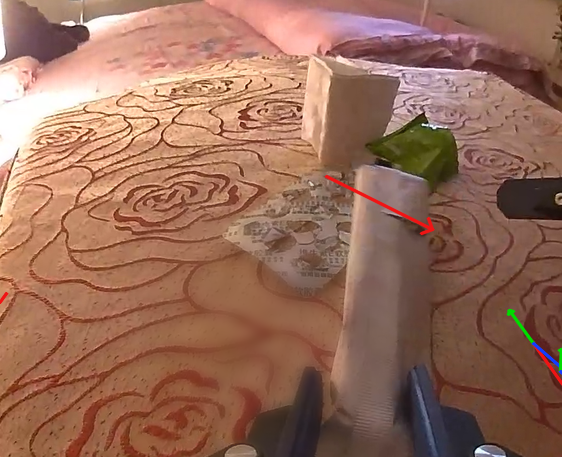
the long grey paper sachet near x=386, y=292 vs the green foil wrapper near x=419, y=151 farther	the green foil wrapper
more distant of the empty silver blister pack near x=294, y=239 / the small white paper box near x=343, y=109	the small white paper box
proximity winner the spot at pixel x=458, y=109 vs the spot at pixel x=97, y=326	the spot at pixel x=97, y=326
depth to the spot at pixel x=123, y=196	8.7 inches
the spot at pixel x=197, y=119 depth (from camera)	12.0 inches
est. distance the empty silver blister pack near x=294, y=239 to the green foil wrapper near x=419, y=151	4.2 inches
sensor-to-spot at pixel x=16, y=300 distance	6.2 inches
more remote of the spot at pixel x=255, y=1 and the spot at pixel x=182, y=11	the spot at pixel x=182, y=11
